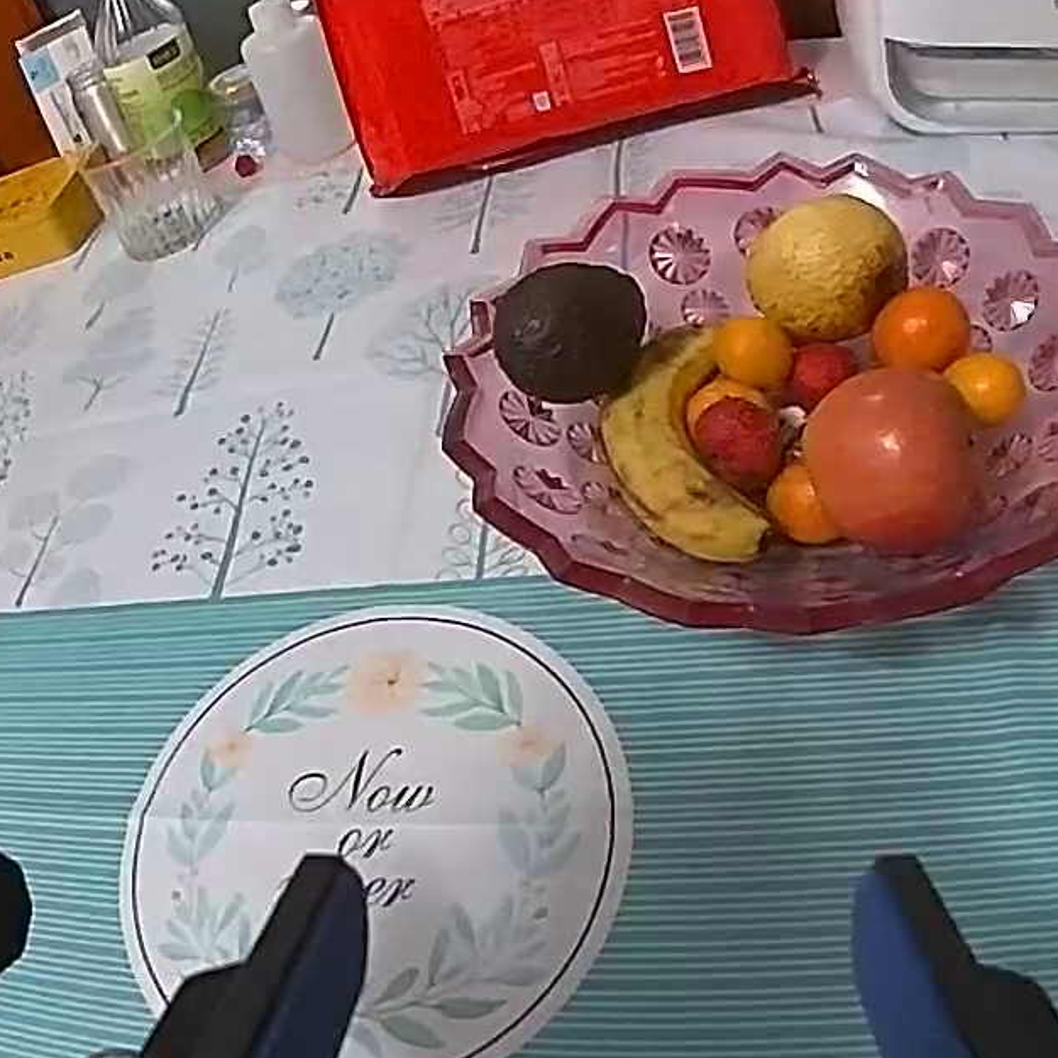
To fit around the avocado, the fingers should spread 5.9 centimeters.
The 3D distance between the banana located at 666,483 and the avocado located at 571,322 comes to 7.2 centimeters.
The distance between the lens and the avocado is 38.7 centimeters.
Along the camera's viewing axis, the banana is 38.4 centimeters out.
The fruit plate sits 40.8 centimeters from the camera.
